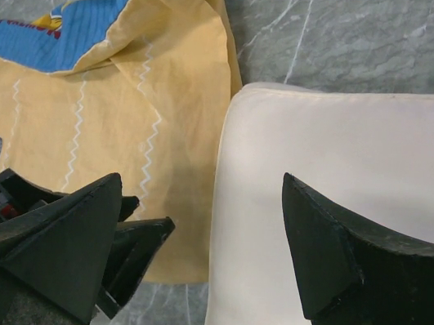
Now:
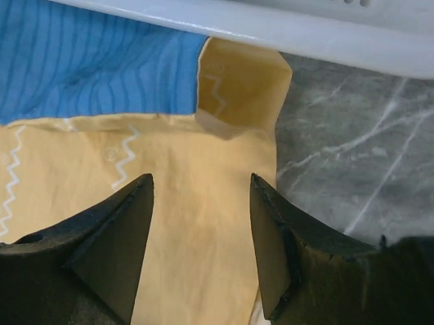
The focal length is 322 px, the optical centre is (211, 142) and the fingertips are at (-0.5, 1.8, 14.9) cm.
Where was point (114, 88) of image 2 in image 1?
out of view
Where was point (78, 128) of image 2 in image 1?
[111, 41]
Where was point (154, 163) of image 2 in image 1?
[161, 68]
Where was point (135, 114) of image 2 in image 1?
out of view
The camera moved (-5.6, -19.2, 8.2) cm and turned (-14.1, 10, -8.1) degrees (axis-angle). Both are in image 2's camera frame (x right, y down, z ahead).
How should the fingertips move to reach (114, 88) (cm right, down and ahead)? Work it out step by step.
Match in image 1: out of view, so can't triangulate
Depth ~ 15.4 cm
Right of the camera = (x - centre x) * depth / focal length = (114 - 211) * 15.4 / 322 = -4.6 cm
Down from the camera = (y - centre y) * depth / focal length = (88 - 142) * 15.4 / 322 = -2.6 cm
From the fingertips = (right, down, depth) - fingertips = (-4.6, -2.6, 15.4) - (-0.5, 1.8, 14.9) = (-4.1, -4.4, 0.5) cm
Between the fingers? no
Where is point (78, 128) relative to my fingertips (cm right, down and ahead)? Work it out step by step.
Match in image 1: (111, 41)
Lens distortion: small
Without the rotation = (111, 41) rotated by (14.1, -10, 8.1) degrees = (52, -89)
Parallax in y = -89 - 128 = -217 px
Pixels from centre = -89 - 142 = -231 px
Depth = (focal length * move down - pixels from centre * move ahead) / parallax = (322 * (-19.2) - (-231) * 8.2) / (-217) = (-6182.4 - (-1894.2)) / (-217) = -4288.2 / (-217) = 19.8 cm
Right of the camera = (x - centre x) * depth / focal length = (78 - 211) * 19.8 / 322 = -8.2 cm
Down from the camera = (y - centre y) * depth / focal length = (128 - 142) * 19.8 / 322 = -0.9 cm
From the fingertips = (right, down, depth) - fingertips = (-8.2, -0.9, 19.8) - (-0.5, 1.8, 14.9) = (-7.7, -2.7, 4.9) cm
Between the fingers? no
